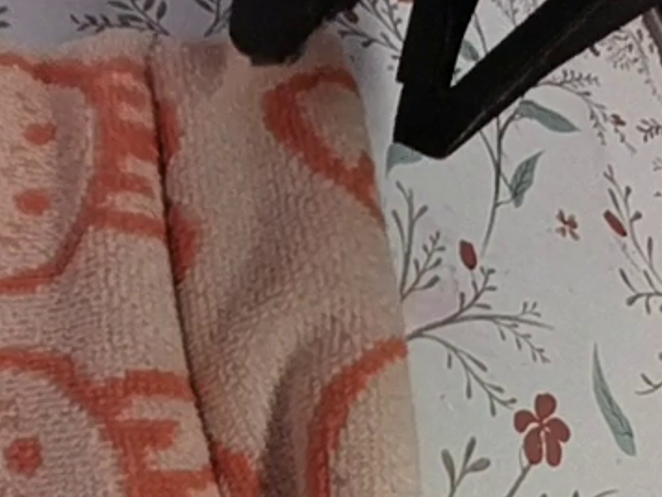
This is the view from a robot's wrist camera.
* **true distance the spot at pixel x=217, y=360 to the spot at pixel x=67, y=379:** 2.3cm
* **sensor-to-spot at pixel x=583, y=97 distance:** 22.9cm
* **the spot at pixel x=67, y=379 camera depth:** 8.7cm
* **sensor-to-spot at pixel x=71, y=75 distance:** 11.2cm
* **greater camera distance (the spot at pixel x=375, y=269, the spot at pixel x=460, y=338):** the spot at pixel x=460, y=338
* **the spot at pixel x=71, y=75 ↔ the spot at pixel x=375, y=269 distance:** 6.9cm
